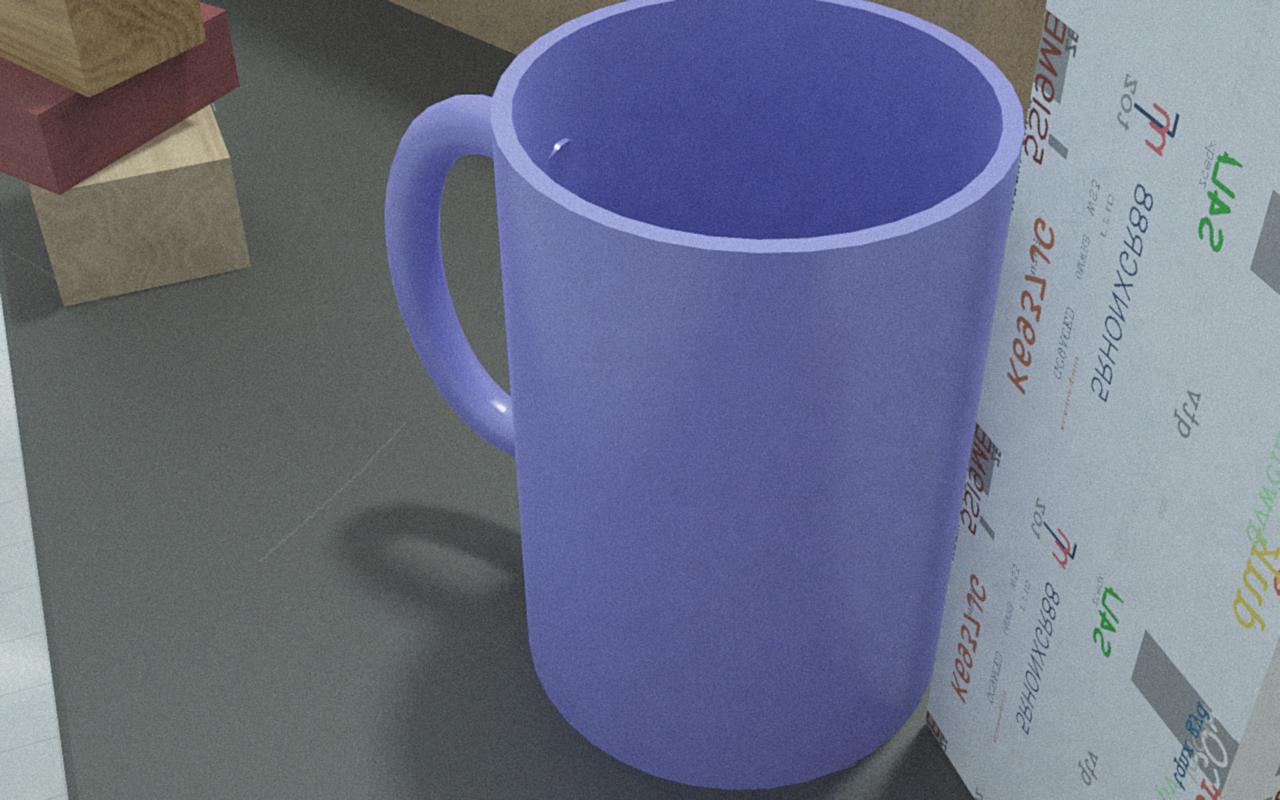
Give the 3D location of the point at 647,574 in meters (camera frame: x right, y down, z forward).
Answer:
(0.001, 0.027, 0.249)

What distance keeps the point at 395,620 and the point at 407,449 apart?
0.165 ft

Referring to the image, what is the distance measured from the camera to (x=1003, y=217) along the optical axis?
0.228m

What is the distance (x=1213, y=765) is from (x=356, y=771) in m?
0.148

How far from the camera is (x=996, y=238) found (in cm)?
22.8

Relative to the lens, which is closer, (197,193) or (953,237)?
(953,237)

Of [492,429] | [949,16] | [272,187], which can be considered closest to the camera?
[492,429]

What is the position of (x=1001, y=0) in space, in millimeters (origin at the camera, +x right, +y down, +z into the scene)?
(85, -94, 377)

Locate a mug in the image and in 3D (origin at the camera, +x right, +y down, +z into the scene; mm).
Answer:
(729, 374), at (12, -4, 220)

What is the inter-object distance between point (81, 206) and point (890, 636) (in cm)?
22.2

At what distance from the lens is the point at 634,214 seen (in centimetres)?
28.6

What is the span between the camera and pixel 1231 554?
189 mm

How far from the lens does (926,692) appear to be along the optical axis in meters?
0.295

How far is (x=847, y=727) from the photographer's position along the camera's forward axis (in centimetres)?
27.4

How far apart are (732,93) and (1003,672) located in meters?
0.107

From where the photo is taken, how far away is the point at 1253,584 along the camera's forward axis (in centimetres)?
18.6

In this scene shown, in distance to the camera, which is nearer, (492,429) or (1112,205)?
(1112,205)

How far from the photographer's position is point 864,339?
0.717ft
